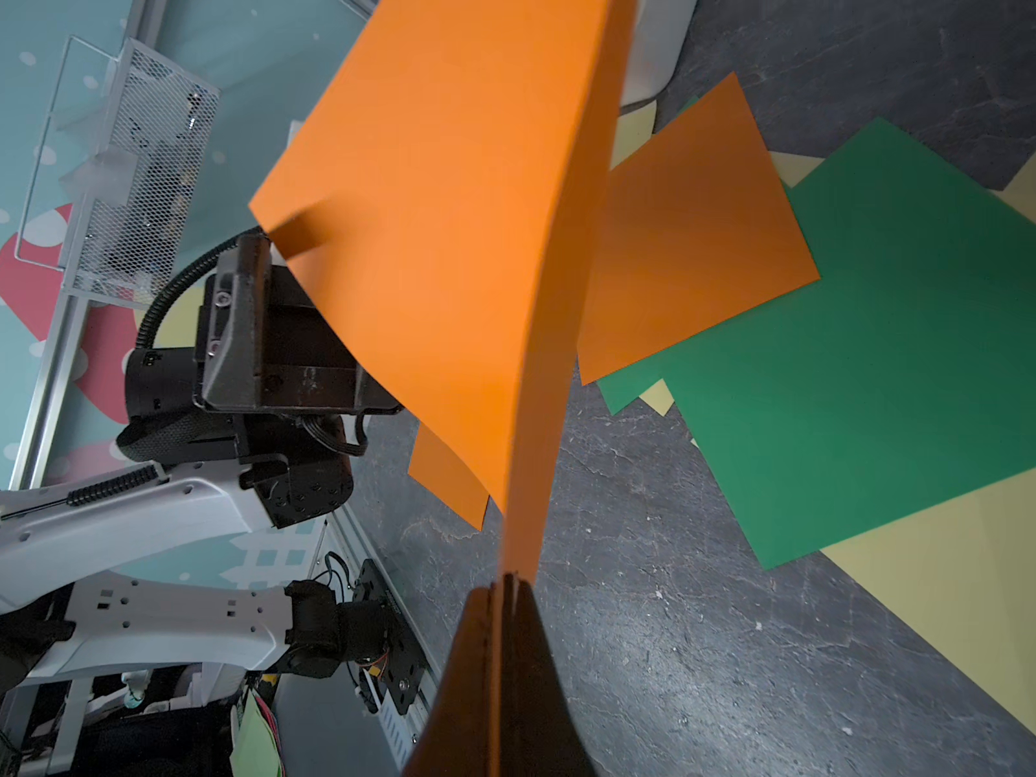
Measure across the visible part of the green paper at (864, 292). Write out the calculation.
Physical size ≈ 19.1 cm
Endpoints: (801, 183), (978, 487)
Size in pixels = √((978 - 801)² + (487 - 183)²) = 352 px
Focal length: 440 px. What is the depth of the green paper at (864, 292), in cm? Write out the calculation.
Distance = focal length · physical size / size in pixels = 440 · 19.1 / 352 = 23.9 cm
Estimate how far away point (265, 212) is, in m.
0.161
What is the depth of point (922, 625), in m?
0.209
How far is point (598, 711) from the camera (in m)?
0.327
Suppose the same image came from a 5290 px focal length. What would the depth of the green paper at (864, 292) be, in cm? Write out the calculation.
Distance = focal length · physical size / size in pixels = 5290 · 19.1 / 352 = 287.0 cm
